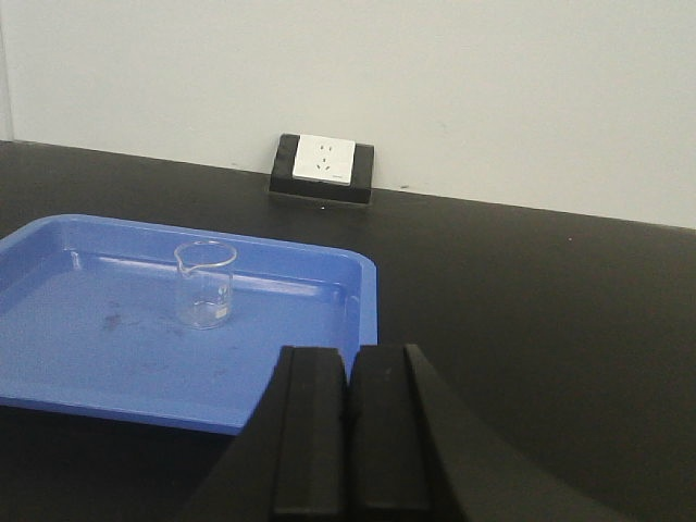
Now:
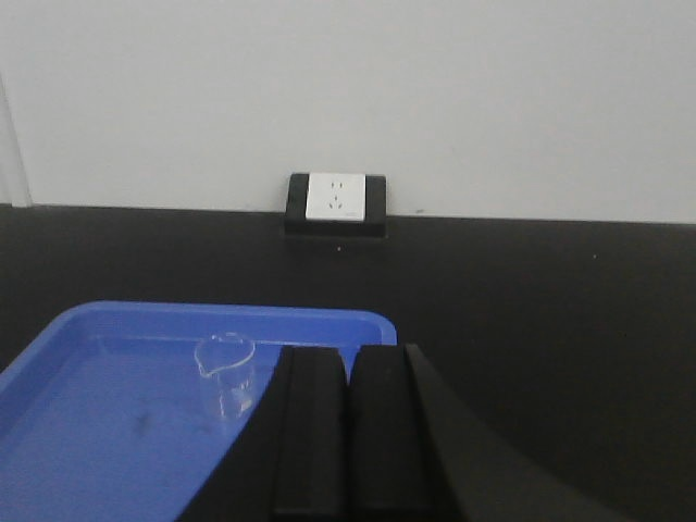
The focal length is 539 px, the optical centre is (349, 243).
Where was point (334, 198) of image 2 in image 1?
[322, 160]
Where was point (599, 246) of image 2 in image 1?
[575, 231]
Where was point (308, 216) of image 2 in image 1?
[295, 174]
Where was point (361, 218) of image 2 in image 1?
[347, 181]
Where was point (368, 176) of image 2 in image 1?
[357, 144]
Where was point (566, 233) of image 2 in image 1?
[544, 218]
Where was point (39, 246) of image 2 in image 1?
[17, 174]
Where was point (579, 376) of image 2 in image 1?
[550, 327]
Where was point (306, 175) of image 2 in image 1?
[295, 136]
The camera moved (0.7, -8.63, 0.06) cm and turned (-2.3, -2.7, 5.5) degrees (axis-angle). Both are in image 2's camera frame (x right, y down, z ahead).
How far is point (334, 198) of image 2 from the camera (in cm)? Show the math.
Match in image 1: (322, 160)
Lens distortion: small
With the camera's turn undone = (322, 160) rotated by (2.3, 2.7, -5.5) degrees = (338, 140)
Disparity in y = 140 - 198 = -58 px
Pixels from centre = 140 - 243 = -103 px
Depth = (focal length × move down - pixels from centre × move ahead) / disparity = (539 × (-8.63) - (-103) × 0.06) / (-58) = (-4651.57 - (-6.18)) / (-58) = -4645.39 / (-58) = 80.1 cm
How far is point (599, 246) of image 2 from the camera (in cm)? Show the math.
Match in image 1: (575, 231)
Lens distortion: small
With the camera's turn undone = (575, 231) rotated by (2.3, 2.7, -5.5) degrees = (603, 185)
Disparity in y = 185 - 246 = -61 px
Pixels from centre = 185 - 243 = -58 px
Depth = (focal length × move down - pixels from centre × move ahead) / disparity = (539 × (-8.63) - (-58) × 0.06) / (-61) = (-4651.57 - (-3.48)) / (-61) = -4648.09 / (-61) = 76.2 cm
